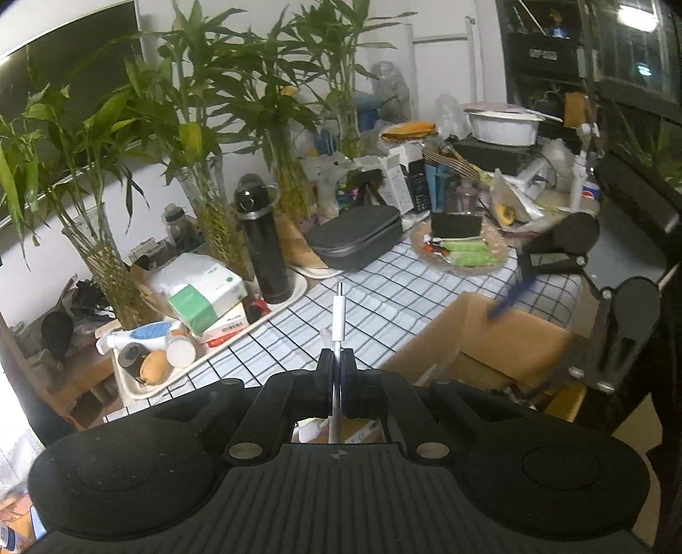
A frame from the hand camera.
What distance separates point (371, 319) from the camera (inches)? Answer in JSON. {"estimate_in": 21.8}
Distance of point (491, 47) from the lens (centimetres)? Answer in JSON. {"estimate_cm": 92.1}
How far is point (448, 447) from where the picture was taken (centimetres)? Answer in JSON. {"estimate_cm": 6.0}
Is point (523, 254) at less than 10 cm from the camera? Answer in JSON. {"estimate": false}
